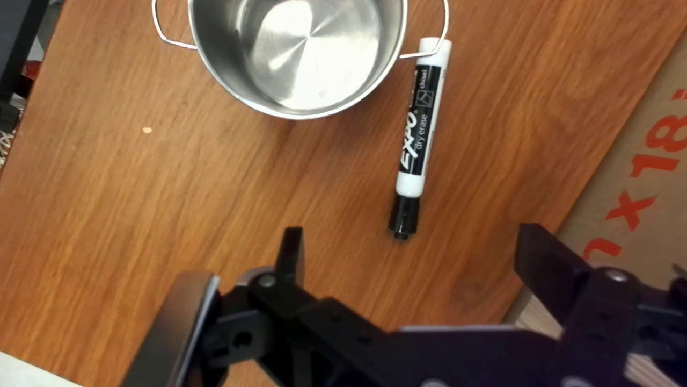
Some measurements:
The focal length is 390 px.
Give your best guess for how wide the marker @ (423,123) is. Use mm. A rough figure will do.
I'd estimate 17 millimetres.
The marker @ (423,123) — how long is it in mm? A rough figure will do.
around 120 millimetres
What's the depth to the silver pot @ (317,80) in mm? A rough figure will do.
Its depth is about 235 millimetres.
